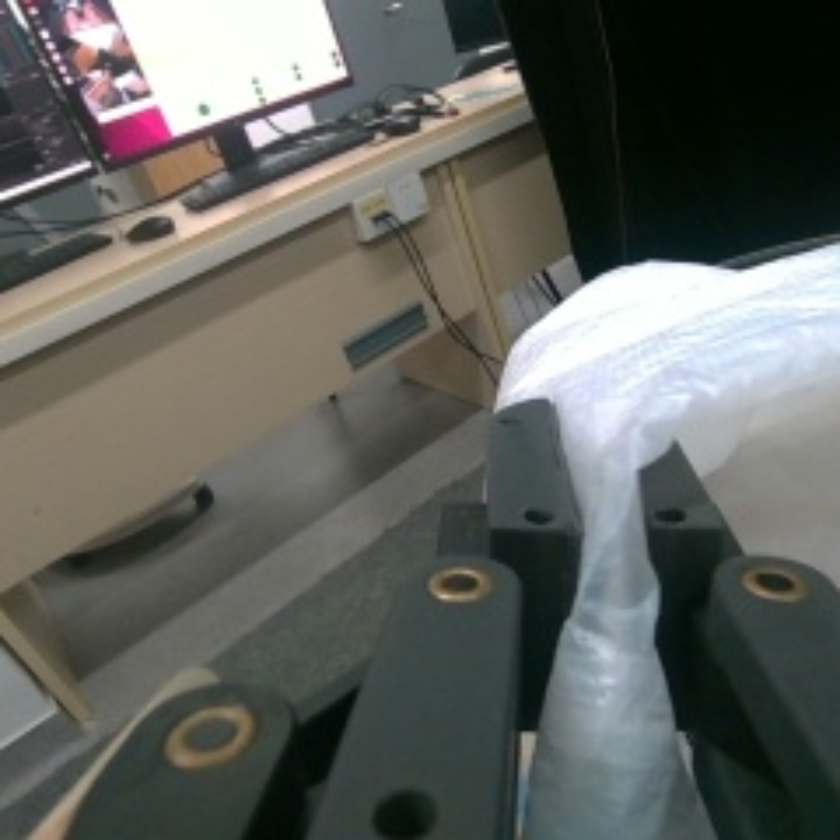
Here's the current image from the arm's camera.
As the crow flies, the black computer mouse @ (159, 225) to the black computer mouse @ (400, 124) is 57.8 cm.
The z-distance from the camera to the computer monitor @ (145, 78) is 154.4 cm.
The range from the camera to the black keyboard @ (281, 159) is 168.9 cm.
